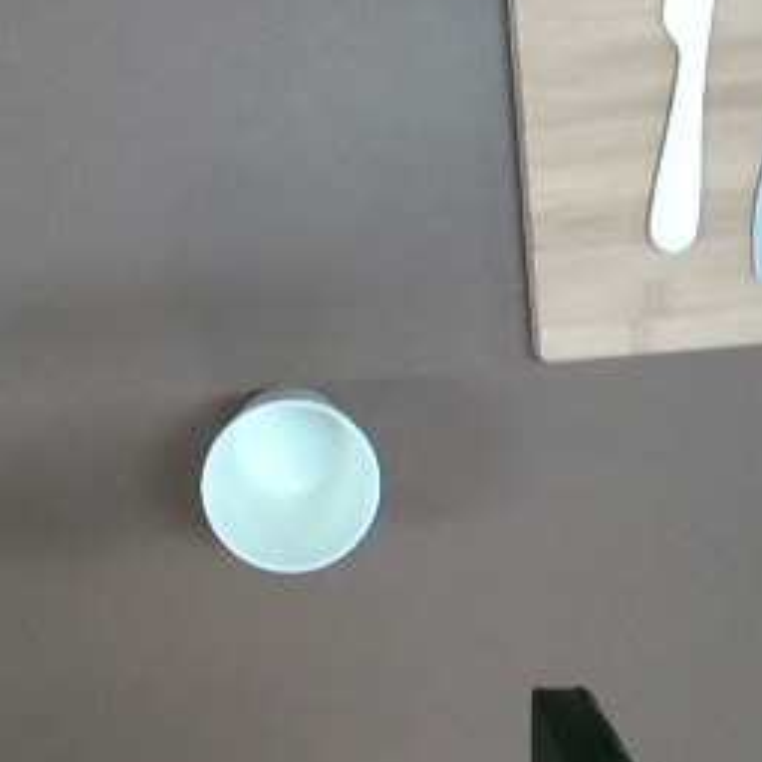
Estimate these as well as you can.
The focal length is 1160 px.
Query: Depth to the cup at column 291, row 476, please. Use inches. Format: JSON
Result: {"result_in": 22.1}
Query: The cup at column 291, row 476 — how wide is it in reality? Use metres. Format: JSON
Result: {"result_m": 0.083}
